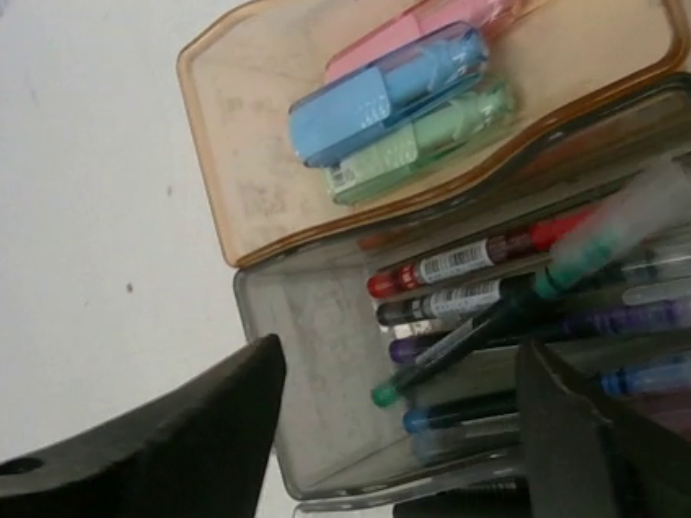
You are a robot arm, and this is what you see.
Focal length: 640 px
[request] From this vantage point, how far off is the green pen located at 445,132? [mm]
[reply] Approximately 224 mm
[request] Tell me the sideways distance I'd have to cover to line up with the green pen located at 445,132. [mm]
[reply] 13 mm to the right
